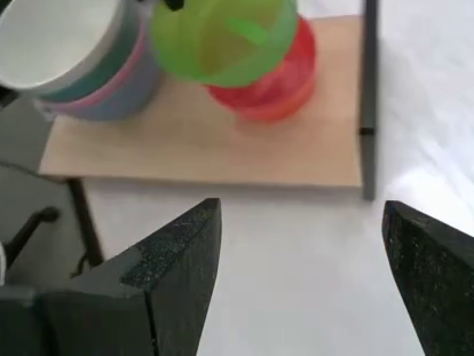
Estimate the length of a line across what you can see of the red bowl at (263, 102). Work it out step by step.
Physical span ≈ 9.7 cm
Opposite edges: (235, 112), (315, 51)
Apparent span = √((315 − 235)² + (112 − 51)²) = 101 px
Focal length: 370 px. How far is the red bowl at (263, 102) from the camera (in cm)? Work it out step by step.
Distance from the camera = focal length × physical span ÷ apparent span = 370 × 9.7 ÷ 101 = 35.5 cm
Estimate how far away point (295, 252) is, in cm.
39.2
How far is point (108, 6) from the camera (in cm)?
34.2
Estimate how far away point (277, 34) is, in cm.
26.3
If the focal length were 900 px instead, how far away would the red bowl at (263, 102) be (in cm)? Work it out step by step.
Distance from the camera = focal length × physical span ÷ apparent span = 900 × 9.7 ÷ 101 = 86.4 cm
